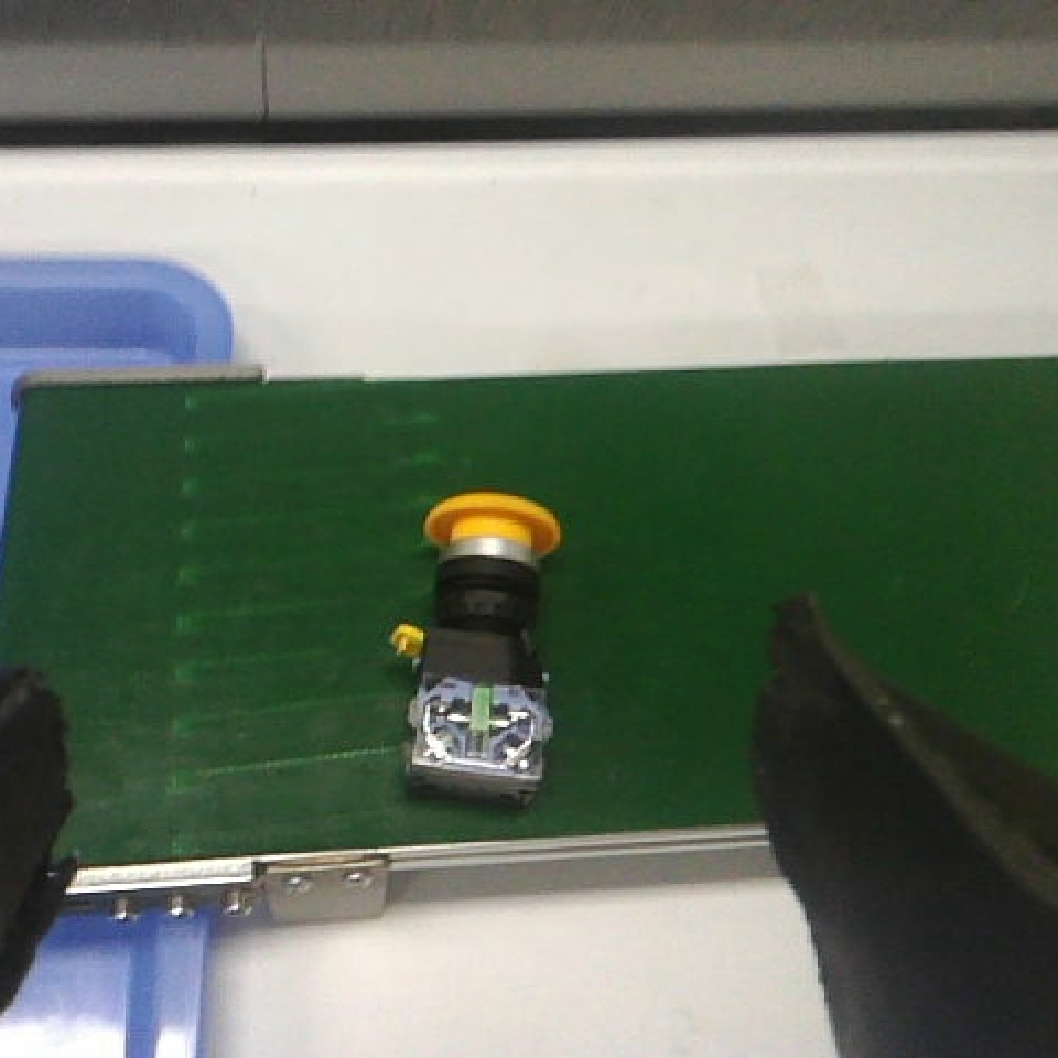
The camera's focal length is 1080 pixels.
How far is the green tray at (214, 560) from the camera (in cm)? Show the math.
Physical span ≈ 14.5 cm
Edges: (549, 376), (562, 841)
Span in the image = √((562 - 549)² + (841 - 376)²) = 465 px
Distance = focal length · physical span / span in the image = 1080 · 14.5 / 465 = 33.7 cm
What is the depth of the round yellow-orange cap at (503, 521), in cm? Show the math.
Physical span ≈ 3.7 cm
Edges: (427, 515), (559, 527)
Span in the image = √((559 - 427)² + (527 - 515)²) = 133 px
Distance = focal length · physical span / span in the image = 1080 · 3.7 / 133 = 30.0 cm
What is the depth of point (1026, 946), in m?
0.068
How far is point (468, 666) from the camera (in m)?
0.283
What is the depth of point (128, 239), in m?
0.456
